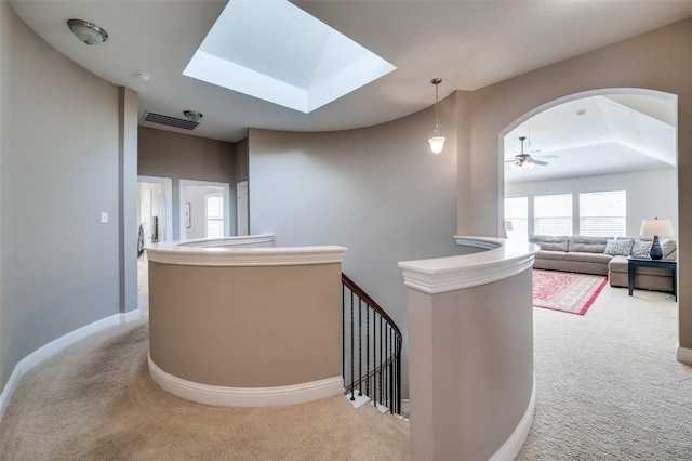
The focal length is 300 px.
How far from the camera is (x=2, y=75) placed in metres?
2.02

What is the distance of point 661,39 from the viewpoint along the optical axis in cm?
253

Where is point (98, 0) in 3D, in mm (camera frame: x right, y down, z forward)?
(-1832, -1704, 2201)

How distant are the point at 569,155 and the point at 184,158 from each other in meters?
8.34

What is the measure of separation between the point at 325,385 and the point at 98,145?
3487 millimetres

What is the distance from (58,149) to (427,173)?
408 cm

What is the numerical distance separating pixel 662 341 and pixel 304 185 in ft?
16.3

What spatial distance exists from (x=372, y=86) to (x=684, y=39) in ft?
8.87

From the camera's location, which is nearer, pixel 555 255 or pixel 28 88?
pixel 28 88

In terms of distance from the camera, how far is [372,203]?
491 centimetres

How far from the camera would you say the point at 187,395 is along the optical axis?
2025mm

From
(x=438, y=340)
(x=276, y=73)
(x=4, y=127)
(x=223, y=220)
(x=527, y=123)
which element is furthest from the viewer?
(x=223, y=220)

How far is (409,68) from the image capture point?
3.13 meters

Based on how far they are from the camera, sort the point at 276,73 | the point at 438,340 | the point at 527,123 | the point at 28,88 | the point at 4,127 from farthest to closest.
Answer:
1. the point at 527,123
2. the point at 276,73
3. the point at 28,88
4. the point at 4,127
5. the point at 438,340

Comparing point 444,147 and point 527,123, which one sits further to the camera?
point 527,123

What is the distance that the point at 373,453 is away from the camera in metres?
1.52

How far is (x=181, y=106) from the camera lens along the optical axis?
4156 millimetres

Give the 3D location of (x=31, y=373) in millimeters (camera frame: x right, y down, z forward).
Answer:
(-2505, 1143, 2367)

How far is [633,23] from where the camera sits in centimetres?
247

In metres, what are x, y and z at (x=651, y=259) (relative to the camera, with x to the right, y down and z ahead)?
(5.08, 0.48, 4.94)

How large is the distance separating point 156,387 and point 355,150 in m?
4.17

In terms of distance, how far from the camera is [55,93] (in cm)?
277

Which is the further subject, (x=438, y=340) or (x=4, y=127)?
(x=4, y=127)
